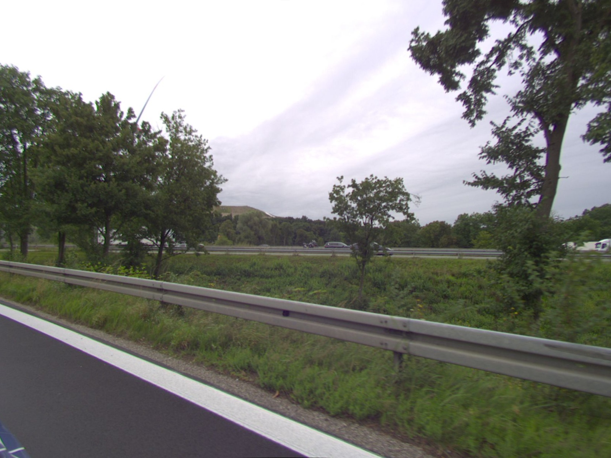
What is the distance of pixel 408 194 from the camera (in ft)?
96.0

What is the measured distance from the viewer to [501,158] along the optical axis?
29.9 ft

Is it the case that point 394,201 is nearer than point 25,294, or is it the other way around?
point 25,294

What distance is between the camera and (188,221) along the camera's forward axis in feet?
75.1

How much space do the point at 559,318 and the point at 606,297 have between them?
28450mm

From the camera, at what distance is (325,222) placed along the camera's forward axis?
2911cm

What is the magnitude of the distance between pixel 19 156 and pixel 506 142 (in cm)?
2648

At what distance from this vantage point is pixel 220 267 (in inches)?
1528

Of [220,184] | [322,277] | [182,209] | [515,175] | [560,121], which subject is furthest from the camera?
[322,277]

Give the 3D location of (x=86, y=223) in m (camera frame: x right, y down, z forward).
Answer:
(-10.07, -0.24, 17.08)

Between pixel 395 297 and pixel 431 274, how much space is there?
14.7 ft

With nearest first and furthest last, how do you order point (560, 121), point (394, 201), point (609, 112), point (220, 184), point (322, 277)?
point (609, 112) → point (560, 121) → point (220, 184) → point (394, 201) → point (322, 277)

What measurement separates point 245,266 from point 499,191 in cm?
3216

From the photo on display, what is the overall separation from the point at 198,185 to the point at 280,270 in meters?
16.7

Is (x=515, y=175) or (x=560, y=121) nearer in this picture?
(x=560, y=121)

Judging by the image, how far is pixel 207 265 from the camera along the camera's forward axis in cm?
4059

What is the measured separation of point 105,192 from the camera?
15.5 metres

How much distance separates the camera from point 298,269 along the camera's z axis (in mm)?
36800

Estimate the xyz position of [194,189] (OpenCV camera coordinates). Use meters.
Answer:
(-6.61, -2.26, 22.32)

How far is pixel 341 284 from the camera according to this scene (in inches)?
1306

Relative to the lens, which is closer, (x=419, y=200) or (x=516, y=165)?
(x=516, y=165)

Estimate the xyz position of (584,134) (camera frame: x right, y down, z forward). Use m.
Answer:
(5.07, -1.67, 7.18)

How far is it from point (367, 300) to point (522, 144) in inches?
794
